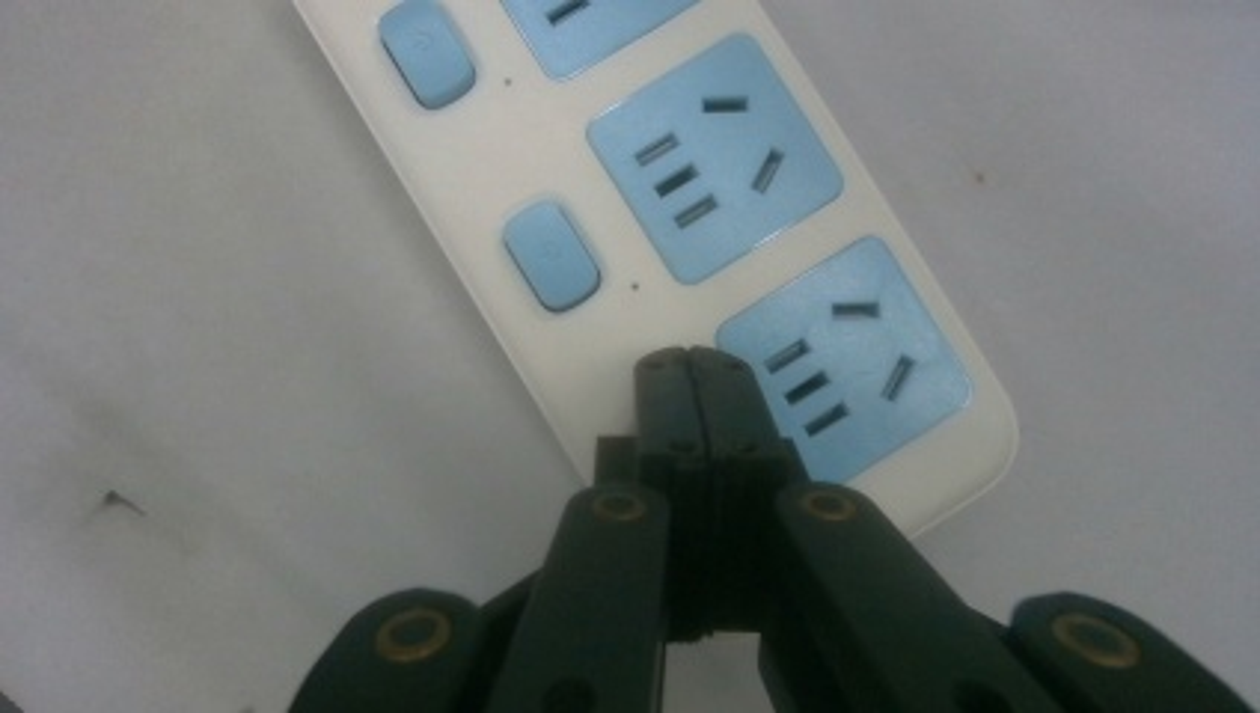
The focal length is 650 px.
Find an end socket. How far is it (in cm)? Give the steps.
Position in the image: (845, 357)
Endpoints: (793, 283), (902, 446)
Size in pixels = sqrt((902 - 793)**2 + (446 - 283)**2) = 196 px
Real size ~ 3.4 cm
Distance = focal length * real size / size in pixels = 650 * 3.4 / 196 = 11.3 cm
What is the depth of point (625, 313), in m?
0.11
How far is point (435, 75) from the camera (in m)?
0.11
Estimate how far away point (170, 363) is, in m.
0.14
